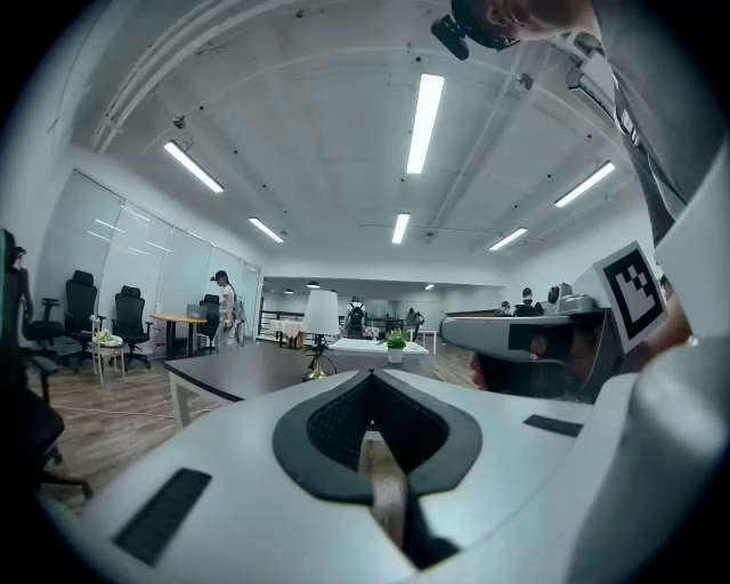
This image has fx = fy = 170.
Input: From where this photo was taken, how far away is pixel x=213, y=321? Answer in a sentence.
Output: The depth of pixel x=213, y=321 is 2.91 meters.
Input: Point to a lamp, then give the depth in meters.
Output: x=321, y=314, 0.71 meters
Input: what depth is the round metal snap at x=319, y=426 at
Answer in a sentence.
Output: There isn't a round metal snap in this view.
